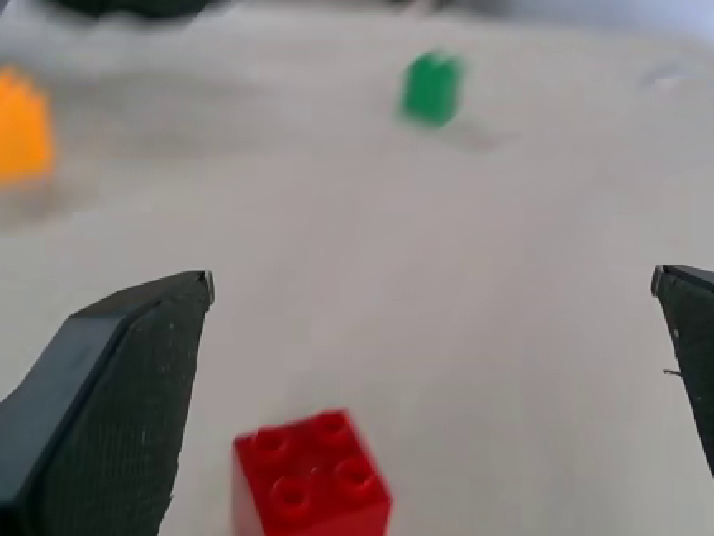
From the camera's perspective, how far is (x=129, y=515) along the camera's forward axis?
0.074 metres

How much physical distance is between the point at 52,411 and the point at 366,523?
0.112 m

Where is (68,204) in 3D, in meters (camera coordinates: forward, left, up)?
(0.323, 0.138, 0.031)

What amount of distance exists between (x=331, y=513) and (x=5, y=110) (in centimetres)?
25.8

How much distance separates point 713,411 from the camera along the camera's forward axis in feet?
0.275

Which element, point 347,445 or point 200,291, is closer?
point 200,291

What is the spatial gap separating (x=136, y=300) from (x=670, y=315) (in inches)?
3.01

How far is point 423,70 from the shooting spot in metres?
0.440

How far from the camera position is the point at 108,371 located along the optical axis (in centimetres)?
7.0

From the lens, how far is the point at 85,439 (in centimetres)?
6.5

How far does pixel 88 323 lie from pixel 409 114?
0.403 meters

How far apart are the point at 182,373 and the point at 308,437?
85mm

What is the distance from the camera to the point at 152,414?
0.081 m

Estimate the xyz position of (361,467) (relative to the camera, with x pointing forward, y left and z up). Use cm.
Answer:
(16.6, -0.1, -5.0)

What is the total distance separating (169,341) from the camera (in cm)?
8.8

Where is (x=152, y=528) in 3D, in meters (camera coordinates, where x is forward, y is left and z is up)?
(0.081, 0.024, -0.031)

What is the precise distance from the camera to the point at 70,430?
63 mm

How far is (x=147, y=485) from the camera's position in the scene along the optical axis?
8.0 cm

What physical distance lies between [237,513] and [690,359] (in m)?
0.133
